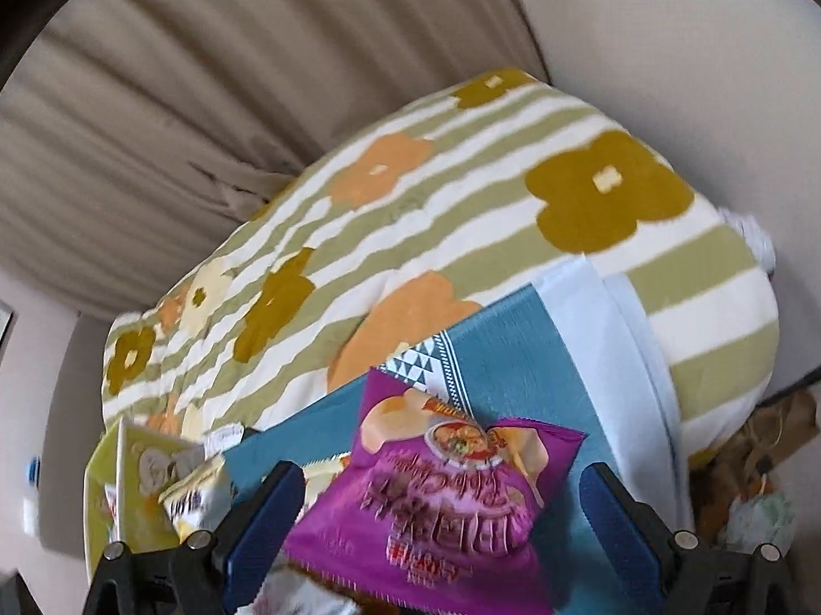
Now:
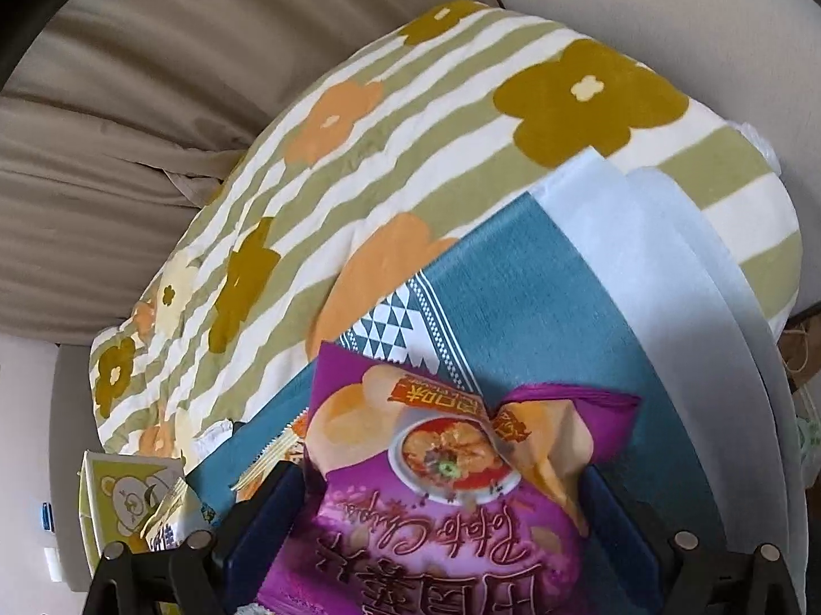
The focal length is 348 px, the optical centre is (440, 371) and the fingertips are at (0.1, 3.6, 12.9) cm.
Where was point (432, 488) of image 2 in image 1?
[451, 456]
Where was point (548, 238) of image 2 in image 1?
[539, 320]
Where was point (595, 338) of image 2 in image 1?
[560, 393]
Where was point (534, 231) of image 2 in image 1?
[530, 313]
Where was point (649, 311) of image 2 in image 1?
[600, 380]
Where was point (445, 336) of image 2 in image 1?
[455, 380]
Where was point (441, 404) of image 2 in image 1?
[456, 415]
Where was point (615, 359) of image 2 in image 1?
[571, 408]
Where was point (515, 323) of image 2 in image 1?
[506, 376]
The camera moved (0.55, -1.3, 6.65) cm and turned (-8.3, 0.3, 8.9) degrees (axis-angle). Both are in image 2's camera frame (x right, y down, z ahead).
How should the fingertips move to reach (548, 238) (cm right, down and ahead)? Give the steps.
Same point in image 1: (539, 320)
Lens distortion: too large to triangulate
Estimated depth ≈ 15.2 cm
Right of the camera ≈ 5.2 cm
Down from the camera ≈ -6.3 cm
Offset = (right, down, depth) - fingertips = (5.2, -6.3, 15.2) - (0.1, 3.6, 12.9) = (5.1, -9.9, 2.3) cm
Between the fingers? no
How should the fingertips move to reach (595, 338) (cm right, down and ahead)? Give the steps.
Same point in image 1: (560, 393)
Lens distortion: too large to triangulate
Estimated depth ≈ 13.6 cm
Right of the camera ≈ 6.6 cm
Down from the camera ≈ -1.4 cm
Offset = (right, down, depth) - fingertips = (6.6, -1.4, 13.6) - (0.1, 3.6, 12.9) = (6.5, -5.0, 0.7) cm
Between the fingers? no
